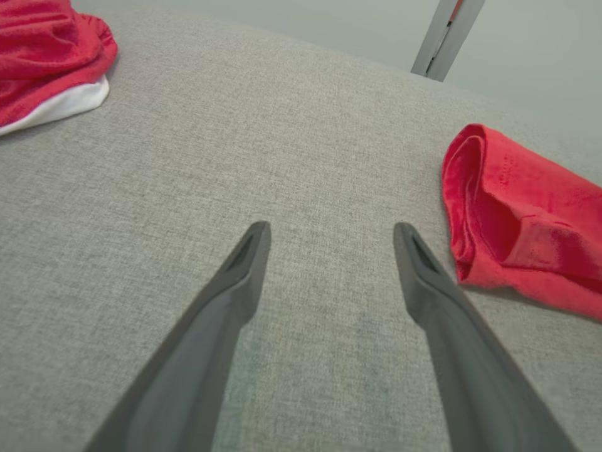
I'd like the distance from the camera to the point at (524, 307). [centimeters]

In this image, the depth of the point at (524, 307) is roughly 15.2 centimeters.

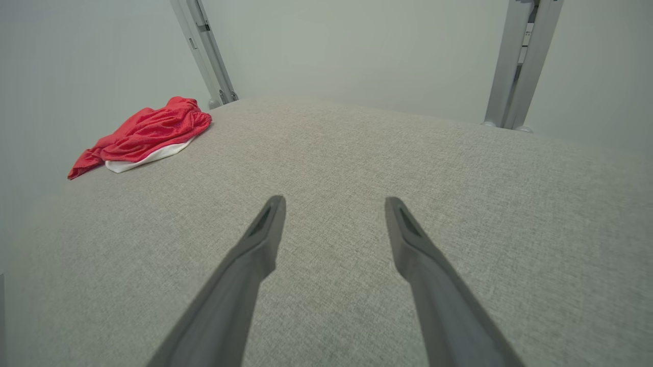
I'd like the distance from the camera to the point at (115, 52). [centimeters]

In this image, the depth of the point at (115, 52) is roughly 72.2 centimeters.

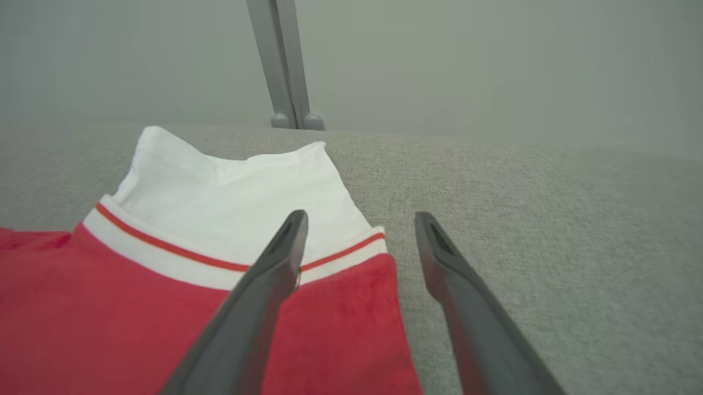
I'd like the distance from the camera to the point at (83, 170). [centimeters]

In this image, the depth of the point at (83, 170) is roughly 20.2 centimeters.

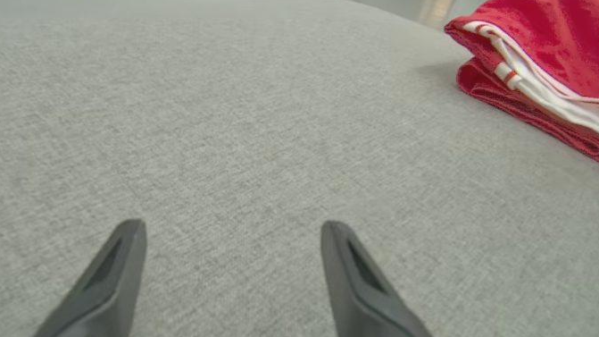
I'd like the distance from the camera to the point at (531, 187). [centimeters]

In this image, the depth of the point at (531, 187) is roughly 23.5 centimeters.

